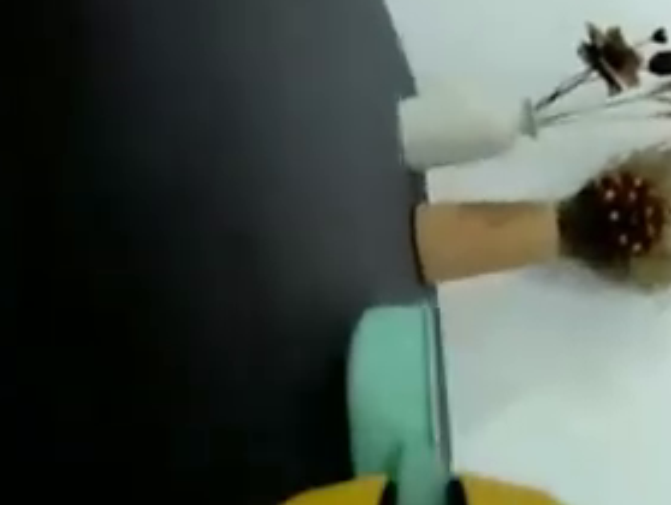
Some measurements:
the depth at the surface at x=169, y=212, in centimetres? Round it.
12 centimetres.

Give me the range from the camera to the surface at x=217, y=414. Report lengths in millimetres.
131 millimetres from the camera.

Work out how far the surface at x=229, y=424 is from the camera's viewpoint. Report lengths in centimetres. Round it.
Maybe 13 centimetres.

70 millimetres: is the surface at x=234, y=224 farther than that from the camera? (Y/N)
Y.

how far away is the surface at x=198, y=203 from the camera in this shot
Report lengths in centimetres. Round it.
I'd say 14 centimetres.

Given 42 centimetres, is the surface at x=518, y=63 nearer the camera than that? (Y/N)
N.

